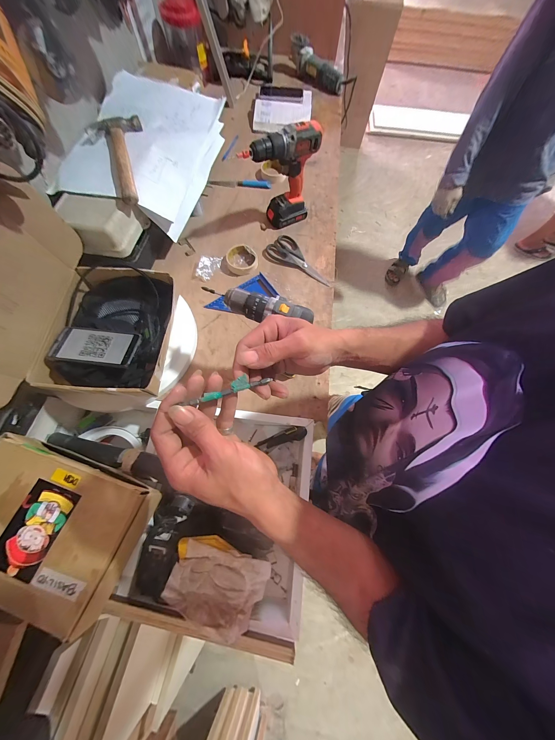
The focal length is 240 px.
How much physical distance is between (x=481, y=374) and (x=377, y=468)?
17.9 cm

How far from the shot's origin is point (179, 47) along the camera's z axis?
88.1cm

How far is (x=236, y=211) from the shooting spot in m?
0.782

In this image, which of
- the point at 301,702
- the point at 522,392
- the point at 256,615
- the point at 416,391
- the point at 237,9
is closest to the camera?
the point at 522,392

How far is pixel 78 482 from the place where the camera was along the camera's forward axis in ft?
1.319

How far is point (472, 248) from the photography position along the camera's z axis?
46.79 inches

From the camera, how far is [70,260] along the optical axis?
52.4cm

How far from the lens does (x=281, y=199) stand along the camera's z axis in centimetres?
70.5

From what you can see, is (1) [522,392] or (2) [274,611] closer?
(1) [522,392]

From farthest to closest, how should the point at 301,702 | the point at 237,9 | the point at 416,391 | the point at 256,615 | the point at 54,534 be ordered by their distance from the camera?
the point at 301,702 → the point at 237,9 → the point at 256,615 → the point at 54,534 → the point at 416,391

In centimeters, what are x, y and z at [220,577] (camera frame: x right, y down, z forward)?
(-10.4, 37.5, 43.6)

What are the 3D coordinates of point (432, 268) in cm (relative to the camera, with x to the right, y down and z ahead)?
(94.5, -61.8, 147.0)

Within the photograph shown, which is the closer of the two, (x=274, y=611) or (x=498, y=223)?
(x=274, y=611)

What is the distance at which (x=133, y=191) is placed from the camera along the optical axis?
0.525m

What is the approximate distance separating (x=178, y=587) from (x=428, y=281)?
1855 mm

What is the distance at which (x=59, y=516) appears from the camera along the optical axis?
385mm

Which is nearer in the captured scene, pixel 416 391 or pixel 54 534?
pixel 416 391

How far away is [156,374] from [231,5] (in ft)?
4.077

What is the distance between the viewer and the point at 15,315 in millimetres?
432

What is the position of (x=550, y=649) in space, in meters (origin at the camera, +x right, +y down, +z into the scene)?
(0.133, 0.137, 0.118)

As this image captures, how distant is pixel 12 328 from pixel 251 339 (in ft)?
1.545

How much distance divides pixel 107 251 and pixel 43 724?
2.559 feet

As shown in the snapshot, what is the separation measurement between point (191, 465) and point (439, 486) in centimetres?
21.1
